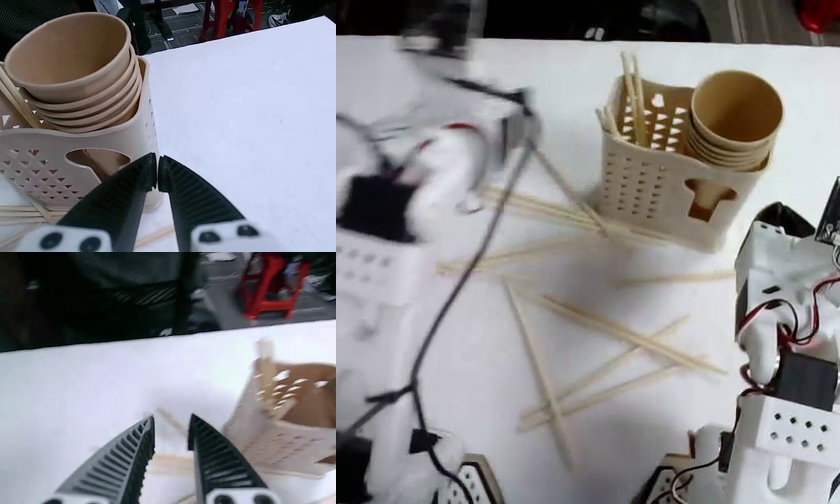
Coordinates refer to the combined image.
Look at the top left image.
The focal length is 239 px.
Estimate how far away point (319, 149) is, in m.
0.294
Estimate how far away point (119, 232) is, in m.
0.080
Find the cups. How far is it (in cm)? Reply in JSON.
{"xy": [68, 58], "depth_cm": 17.3}
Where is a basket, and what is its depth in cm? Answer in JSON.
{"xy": [53, 163], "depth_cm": 19.1}
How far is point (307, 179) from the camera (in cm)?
27.4
